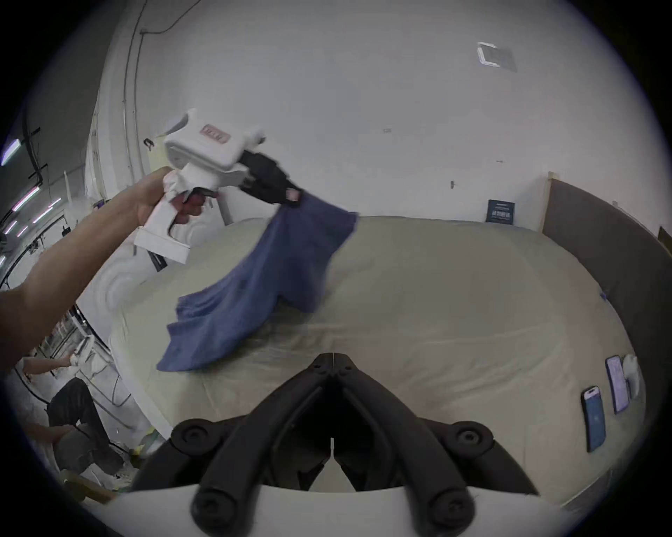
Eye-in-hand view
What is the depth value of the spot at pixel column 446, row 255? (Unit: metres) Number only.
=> 0.621
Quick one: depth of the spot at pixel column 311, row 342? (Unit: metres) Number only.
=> 0.397
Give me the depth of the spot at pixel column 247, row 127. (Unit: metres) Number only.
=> 1.036
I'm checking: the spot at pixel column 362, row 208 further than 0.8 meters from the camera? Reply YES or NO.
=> YES
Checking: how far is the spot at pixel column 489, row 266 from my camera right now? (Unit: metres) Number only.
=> 0.527
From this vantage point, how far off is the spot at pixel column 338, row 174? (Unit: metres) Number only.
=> 1.047
